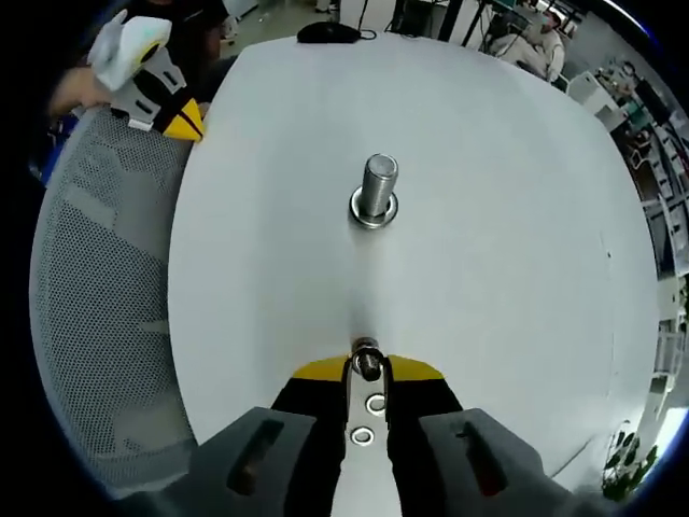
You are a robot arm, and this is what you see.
* **depth reading for the surface at x=431, y=103:** 0.227m
* **closer to camera (the surface at x=291, y=178 vs the surface at x=247, y=401):** The surface at x=247, y=401
* **depth reading for the surface at x=523, y=215:** 0.197m
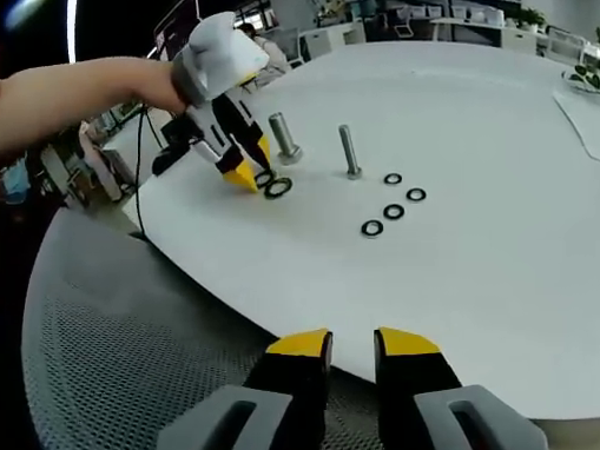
* **depth reading for the surface at x=454, y=303:** 0.141m
* **closer to camera (the surface at x=440, y=98 vs the surface at x=378, y=315):** The surface at x=378, y=315
* **depth reading for the surface at x=462, y=110:** 0.298m
